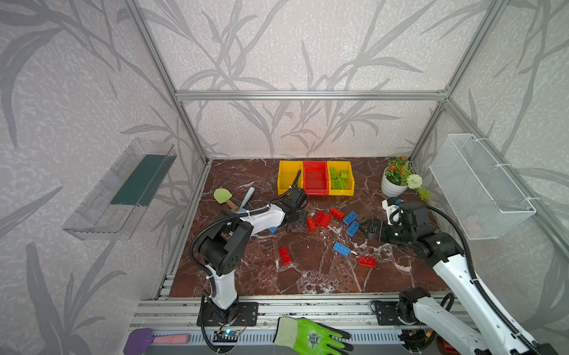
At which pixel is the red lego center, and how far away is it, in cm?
(322, 219), 96.8 cm
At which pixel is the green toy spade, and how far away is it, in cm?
(221, 195), 107.2 cm
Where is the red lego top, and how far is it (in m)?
(335, 212), 0.986 m
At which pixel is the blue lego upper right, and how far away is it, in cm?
(348, 219), 96.6 cm
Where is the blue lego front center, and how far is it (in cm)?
(341, 249), 88.6 cm
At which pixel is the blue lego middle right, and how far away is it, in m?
(352, 230), 0.934 m
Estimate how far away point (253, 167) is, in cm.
120.2
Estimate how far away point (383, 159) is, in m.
1.253
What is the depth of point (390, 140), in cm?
118.8
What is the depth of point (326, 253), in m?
0.890
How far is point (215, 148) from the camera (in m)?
1.215
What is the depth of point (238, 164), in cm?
120.7
